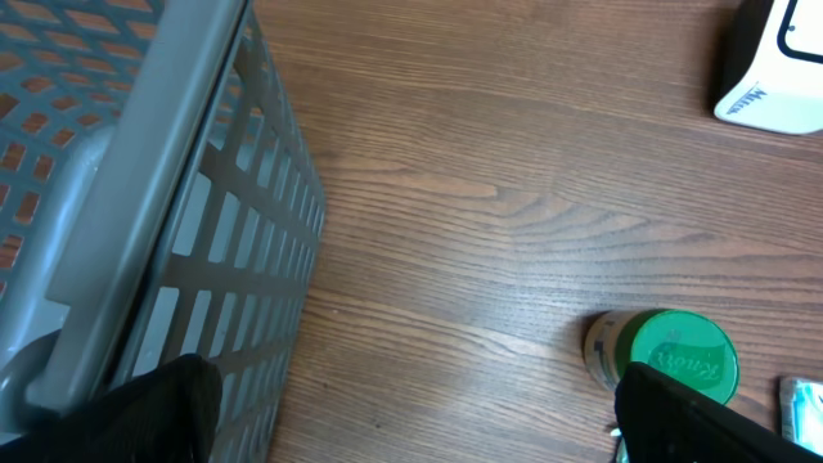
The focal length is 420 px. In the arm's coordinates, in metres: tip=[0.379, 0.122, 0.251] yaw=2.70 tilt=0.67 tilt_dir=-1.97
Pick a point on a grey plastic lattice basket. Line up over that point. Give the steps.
Grey plastic lattice basket: pixel (163, 201)
Where the gripper would land: (421, 340)
Gap right in the picture ≈ -0.049 m
Gap up in the picture ≈ 0.036 m
Picture right, in the arm's axes = (cos(yaw), sin(yaw)) = (cos(2.70), sin(2.70)) = (-0.904, 0.427)
Picture up, in the arm's axes = (-sin(yaw), cos(yaw)) = (-0.427, -0.904)
Move = gap right · picture right + gap up · picture up = -0.049 · (-0.904, 0.427) + 0.036 · (-0.427, -0.904) = (0.029, -0.053) m
New position = tip + move = (0.379, 0.122) + (0.029, -0.053) = (0.408, 0.069) m
Length of the move = √(0.029² + (-0.053)²) = 0.060 m
Lined up already (within 0.02 m)? 0.060 ≥ 0.02, so no
